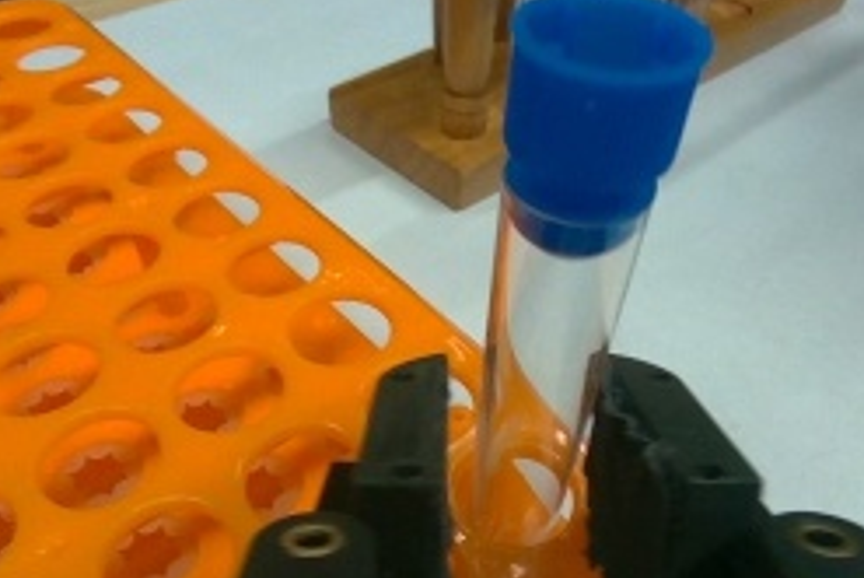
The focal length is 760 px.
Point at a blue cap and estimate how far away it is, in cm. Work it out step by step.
Pixel: (613, 50)
Endpoints: (509, 92), (684, 124)
Apparent span = √((684 - 509)² + (124 - 92)²) = 178 px
Physical span ≈ 1.3 cm
Distance = focal length × physical span / apparent span = 760 × 1.3 / 178 = 5.6 cm
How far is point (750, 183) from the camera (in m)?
0.25
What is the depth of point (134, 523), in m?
0.11
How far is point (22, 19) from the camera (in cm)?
21.6
